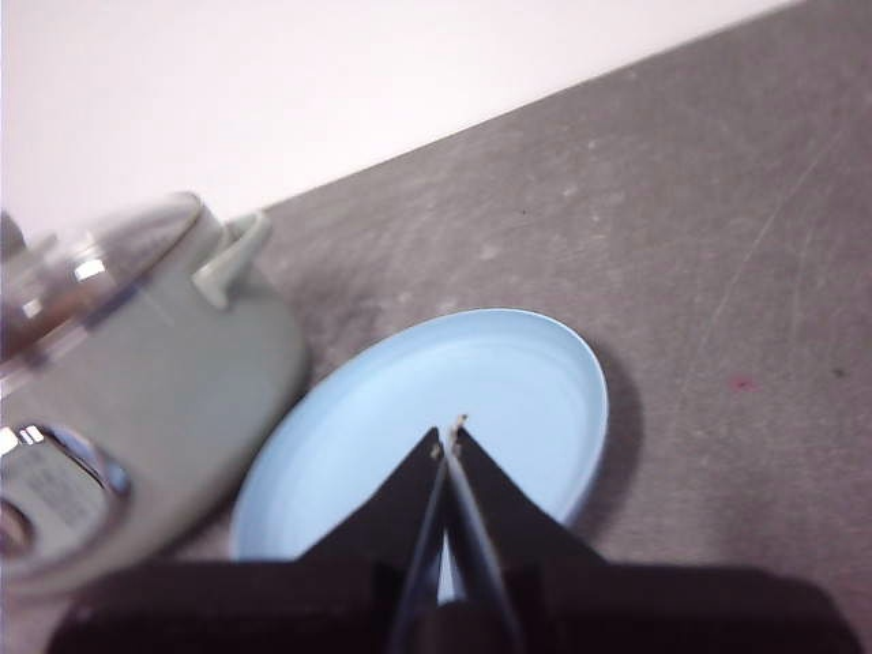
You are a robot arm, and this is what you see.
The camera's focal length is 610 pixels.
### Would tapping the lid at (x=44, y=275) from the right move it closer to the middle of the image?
no

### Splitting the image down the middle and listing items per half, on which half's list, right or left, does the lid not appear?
right

